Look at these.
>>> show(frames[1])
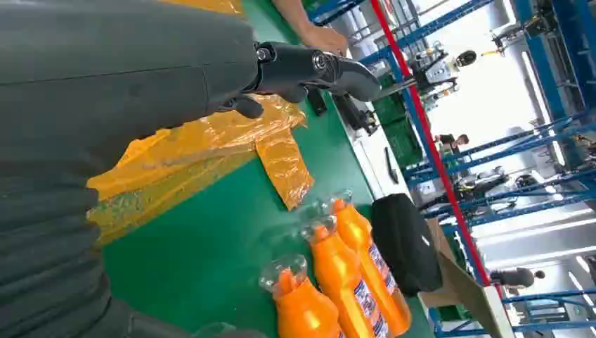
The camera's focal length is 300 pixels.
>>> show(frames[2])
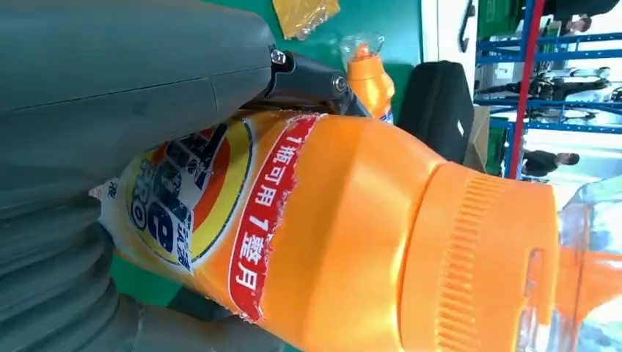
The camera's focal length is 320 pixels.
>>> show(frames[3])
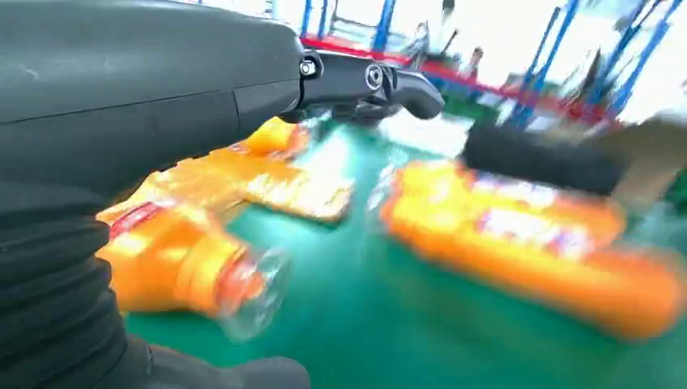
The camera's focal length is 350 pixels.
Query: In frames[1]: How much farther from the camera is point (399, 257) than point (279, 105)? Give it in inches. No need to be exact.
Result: 5 inches
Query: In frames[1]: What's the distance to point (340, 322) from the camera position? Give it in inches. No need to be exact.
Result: 17 inches
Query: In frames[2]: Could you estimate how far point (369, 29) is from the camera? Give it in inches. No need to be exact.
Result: 20 inches
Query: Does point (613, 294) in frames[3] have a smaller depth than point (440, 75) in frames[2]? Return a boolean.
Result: true
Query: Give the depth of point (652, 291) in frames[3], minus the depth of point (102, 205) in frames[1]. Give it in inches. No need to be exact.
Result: 2 inches
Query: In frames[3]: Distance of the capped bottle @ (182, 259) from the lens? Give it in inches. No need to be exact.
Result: 9 inches
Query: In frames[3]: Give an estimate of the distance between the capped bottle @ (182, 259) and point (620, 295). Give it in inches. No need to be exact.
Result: 14 inches
